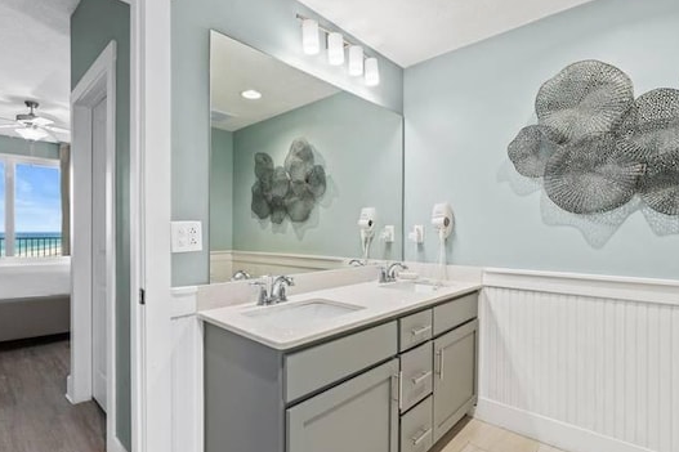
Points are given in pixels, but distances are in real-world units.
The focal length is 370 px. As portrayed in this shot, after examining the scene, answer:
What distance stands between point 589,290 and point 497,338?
0.57 meters

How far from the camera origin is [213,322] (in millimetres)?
1391

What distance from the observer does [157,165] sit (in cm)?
137

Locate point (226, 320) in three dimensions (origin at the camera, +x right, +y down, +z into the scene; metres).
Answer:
(-0.42, 0.35, 1.35)

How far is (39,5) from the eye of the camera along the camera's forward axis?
2222 millimetres

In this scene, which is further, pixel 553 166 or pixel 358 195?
pixel 358 195

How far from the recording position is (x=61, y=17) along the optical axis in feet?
7.73

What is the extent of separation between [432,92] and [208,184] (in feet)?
5.68

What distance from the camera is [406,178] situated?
8.79 ft

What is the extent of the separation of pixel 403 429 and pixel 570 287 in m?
1.16

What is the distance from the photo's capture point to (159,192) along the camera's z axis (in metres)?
1.37

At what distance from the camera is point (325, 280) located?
2.12 m

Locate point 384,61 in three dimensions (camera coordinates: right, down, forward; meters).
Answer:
(0.30, -1.12, 2.58)

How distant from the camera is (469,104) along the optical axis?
2385 mm

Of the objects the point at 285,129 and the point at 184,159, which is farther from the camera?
the point at 285,129

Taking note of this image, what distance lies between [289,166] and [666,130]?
5.88 ft

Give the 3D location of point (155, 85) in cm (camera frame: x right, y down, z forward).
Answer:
(-68, -52, 138)

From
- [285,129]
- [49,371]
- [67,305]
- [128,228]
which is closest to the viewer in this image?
[128,228]

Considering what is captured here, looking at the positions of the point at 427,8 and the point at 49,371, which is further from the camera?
the point at 49,371

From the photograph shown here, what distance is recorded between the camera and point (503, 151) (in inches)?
87.5

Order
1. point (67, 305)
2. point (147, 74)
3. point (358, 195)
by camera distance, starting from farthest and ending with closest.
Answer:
point (67, 305)
point (358, 195)
point (147, 74)

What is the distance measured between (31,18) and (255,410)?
110 inches

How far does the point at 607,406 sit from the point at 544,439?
0.38m
